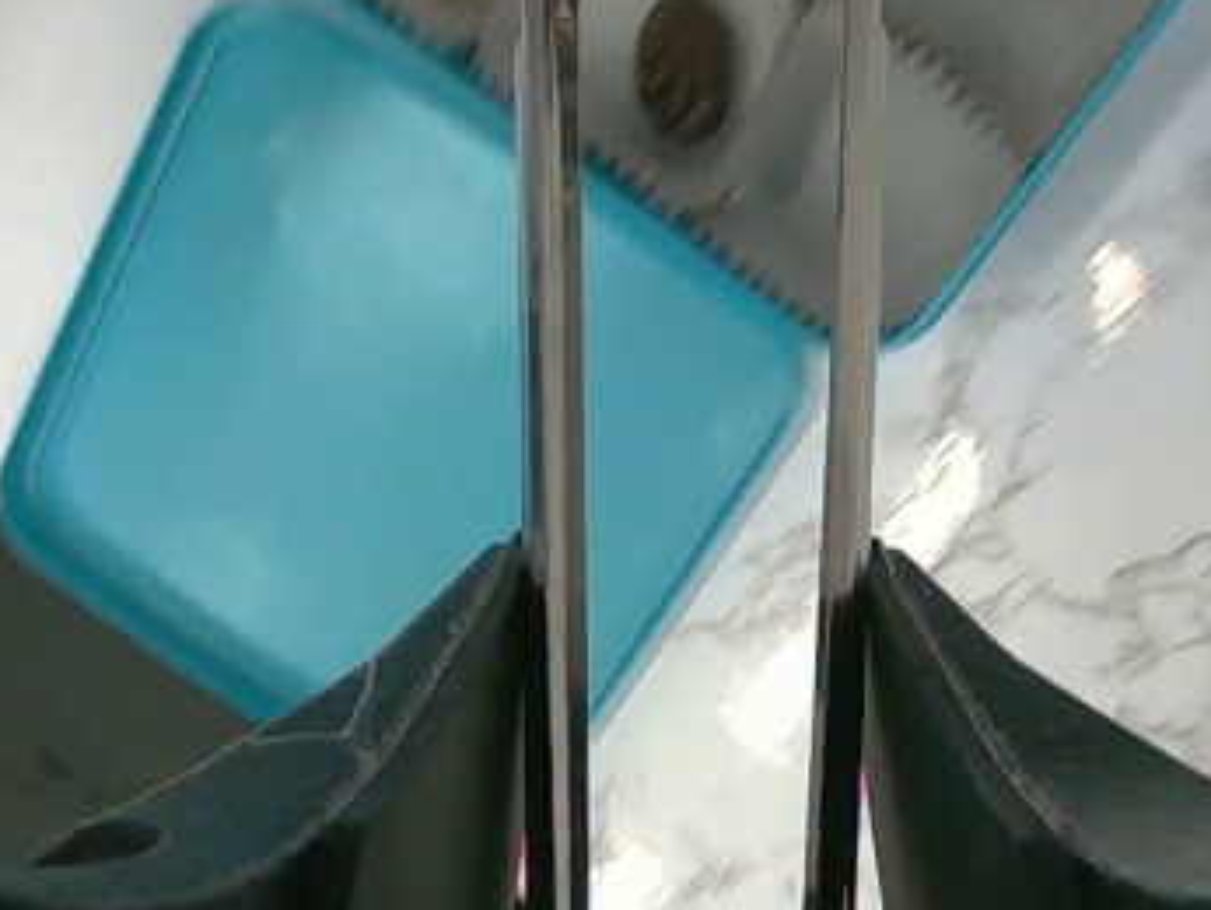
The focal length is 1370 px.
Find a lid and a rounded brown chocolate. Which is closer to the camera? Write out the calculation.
Lid: at (271, 435), depth ≈ 38.9 cm
Rounded brown chocolate: at (684, 50), depth ≈ 32.2 cm
Depths: 32.2 < 38.9
Closer: rounded brown chocolate
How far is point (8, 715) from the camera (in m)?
0.43
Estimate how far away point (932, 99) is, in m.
0.30
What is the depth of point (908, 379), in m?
0.34
